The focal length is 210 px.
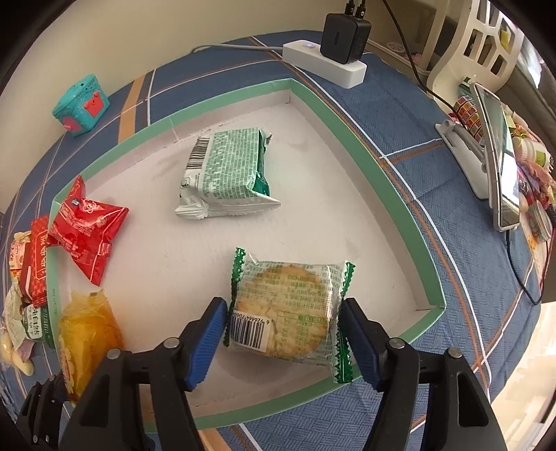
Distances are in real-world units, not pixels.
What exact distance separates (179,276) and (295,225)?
0.289 feet

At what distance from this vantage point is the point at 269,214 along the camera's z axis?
0.148 metres

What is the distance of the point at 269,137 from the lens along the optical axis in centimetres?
15.1

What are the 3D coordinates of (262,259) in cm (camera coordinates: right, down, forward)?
(-1.2, 1.0, 13.9)

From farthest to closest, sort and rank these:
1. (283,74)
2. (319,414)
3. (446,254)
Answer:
(283,74) > (446,254) > (319,414)

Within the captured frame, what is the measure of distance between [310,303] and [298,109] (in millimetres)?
181

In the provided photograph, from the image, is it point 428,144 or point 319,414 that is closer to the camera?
point 319,414

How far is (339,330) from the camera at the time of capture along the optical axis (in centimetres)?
10.0

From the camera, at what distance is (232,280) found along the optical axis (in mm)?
123

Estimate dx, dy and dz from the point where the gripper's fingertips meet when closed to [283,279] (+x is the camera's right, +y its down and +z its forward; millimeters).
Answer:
(0, -18, -19)

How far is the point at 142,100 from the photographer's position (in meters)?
0.201

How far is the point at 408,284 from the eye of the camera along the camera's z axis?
0.132 m

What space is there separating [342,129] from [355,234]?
8.3 centimetres

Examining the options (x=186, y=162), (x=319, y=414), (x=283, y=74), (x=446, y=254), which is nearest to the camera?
(x=319, y=414)

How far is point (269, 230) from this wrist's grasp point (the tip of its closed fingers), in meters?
0.049

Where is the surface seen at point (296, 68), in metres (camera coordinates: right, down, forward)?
(0.020, -0.241, 0.218)

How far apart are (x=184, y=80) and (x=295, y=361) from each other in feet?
1.135

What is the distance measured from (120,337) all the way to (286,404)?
0.428 ft

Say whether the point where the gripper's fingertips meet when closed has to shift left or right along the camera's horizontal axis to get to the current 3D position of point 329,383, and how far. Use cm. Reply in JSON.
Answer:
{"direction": "right", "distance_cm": 2.5}

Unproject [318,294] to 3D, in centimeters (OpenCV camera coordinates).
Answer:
(1.9, 2.5, 10.4)

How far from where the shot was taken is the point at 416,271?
0.402 ft

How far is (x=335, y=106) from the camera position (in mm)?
189

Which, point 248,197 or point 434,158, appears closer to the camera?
point 248,197

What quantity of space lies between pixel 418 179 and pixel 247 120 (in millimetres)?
171

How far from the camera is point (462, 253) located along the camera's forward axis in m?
0.140

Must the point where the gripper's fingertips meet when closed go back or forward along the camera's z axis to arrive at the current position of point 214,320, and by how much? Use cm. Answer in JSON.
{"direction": "back", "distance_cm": 3.5}

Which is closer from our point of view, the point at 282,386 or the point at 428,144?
the point at 282,386
